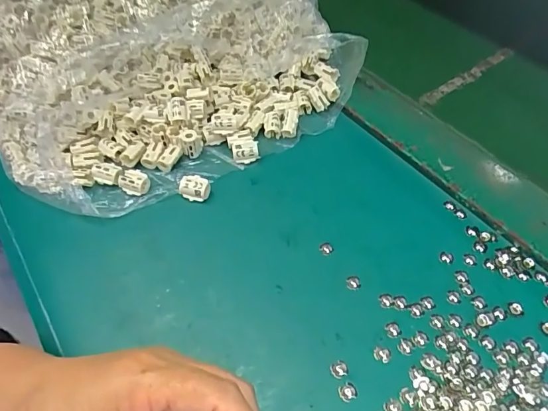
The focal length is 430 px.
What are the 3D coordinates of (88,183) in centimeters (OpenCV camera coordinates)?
(-15.2, -1.8, 35.6)

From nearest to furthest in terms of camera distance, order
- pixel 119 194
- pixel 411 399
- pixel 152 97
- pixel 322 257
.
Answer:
pixel 411 399
pixel 322 257
pixel 119 194
pixel 152 97

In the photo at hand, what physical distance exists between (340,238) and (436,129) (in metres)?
0.145

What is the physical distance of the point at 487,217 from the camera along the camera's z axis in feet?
1.068

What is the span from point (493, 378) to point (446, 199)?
0.136m

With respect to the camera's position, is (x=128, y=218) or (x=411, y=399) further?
(x=128, y=218)

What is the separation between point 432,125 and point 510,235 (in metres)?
0.120

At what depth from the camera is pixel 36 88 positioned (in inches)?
14.68

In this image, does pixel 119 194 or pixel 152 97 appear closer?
pixel 119 194

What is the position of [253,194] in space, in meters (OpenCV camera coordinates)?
(-0.017, -0.009, 0.353)

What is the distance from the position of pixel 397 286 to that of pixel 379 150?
0.124m

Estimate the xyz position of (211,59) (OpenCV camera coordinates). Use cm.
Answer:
(-6.2, -14.4, 42.8)

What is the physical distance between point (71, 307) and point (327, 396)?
191 millimetres

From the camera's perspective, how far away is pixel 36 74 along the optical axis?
382 mm

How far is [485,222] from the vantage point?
326mm

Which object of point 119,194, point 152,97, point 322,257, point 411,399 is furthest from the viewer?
point 152,97

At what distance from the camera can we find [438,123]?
0.395 metres

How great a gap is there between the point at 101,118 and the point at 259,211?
167mm

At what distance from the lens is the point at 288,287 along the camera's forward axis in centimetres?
30.3

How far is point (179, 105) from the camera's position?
370mm

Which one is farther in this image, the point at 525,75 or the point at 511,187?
the point at 525,75

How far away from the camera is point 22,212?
1.165ft

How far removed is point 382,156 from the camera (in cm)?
36.6
